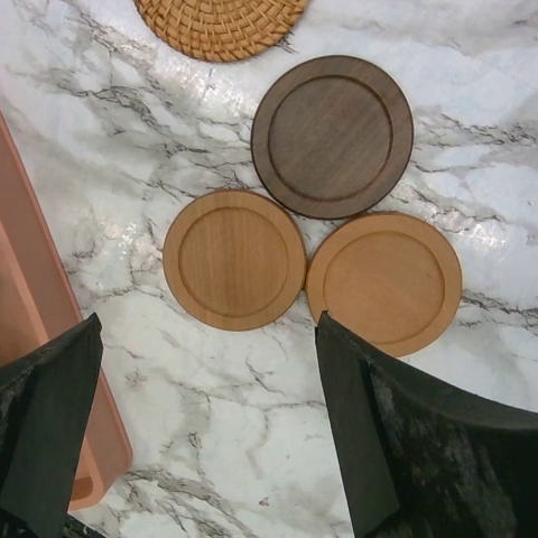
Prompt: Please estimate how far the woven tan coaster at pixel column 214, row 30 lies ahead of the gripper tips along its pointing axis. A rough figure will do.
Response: 18 cm

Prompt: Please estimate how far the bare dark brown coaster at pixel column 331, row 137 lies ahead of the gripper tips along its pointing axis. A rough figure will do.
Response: 14 cm

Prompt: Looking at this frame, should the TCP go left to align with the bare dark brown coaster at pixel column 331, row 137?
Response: no

